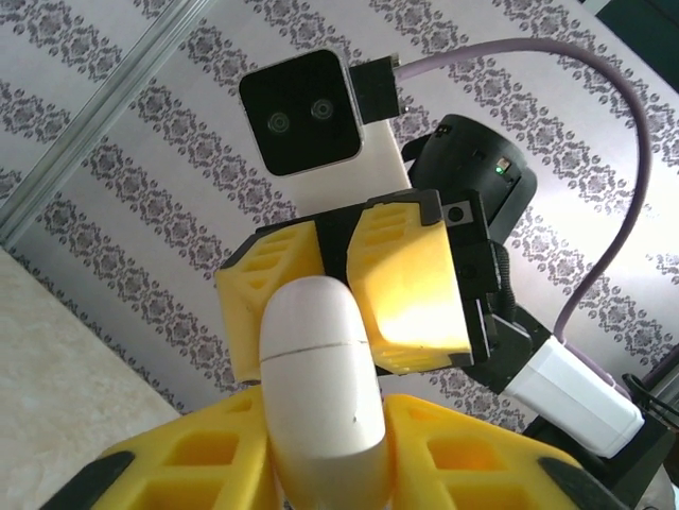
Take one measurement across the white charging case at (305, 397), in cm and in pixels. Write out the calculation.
Actual size ≈ 2.1 cm
Edges: (264, 404), (379, 387)
Size in the image = √((379 − 264)² + (404 − 387)²) = 116 px
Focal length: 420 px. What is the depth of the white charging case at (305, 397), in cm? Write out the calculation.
Depth = focal length × actual size / size in the image = 420 × 2.1 / 116 = 7.6 cm
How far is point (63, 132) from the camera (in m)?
0.711
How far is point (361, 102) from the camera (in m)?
0.167
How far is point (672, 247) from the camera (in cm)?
69.6
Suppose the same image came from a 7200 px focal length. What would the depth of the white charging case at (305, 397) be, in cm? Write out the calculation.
Depth = focal length × actual size / size in the image = 7200 × 2.1 / 116 = 130.3 cm
